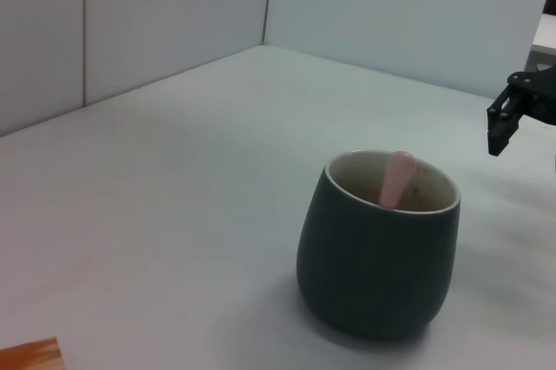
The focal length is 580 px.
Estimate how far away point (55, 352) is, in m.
0.282
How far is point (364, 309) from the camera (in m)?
0.322
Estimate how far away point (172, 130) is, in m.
0.576
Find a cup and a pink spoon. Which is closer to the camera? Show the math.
Cup: pixel (375, 264), depth ≈ 31.1 cm
Pink spoon: pixel (400, 168), depth ≈ 27.8 cm
Comparison: 27.8 < 31.1
Closer to the camera: pink spoon
